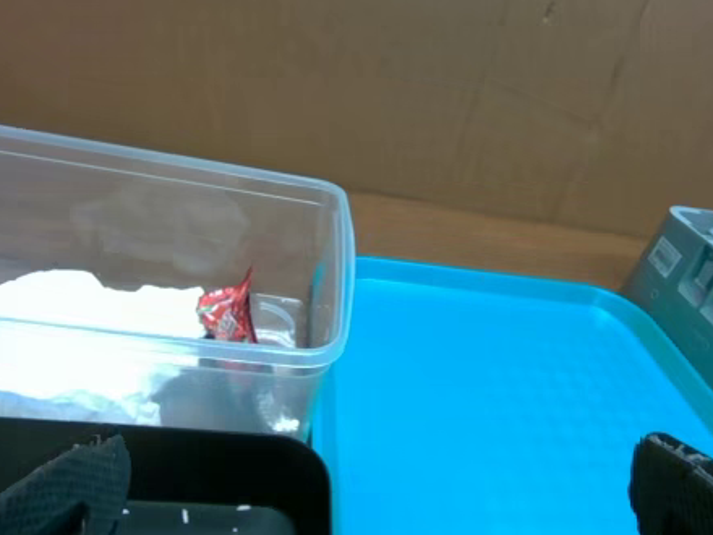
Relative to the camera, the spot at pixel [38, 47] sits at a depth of 54.8 centimeters.
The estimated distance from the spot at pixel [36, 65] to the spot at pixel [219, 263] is 34.8 centimeters.
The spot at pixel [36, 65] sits 55.8 centimeters from the camera.
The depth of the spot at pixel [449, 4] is 52.0 centimeters.
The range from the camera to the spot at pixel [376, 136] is 59.5 centimeters.
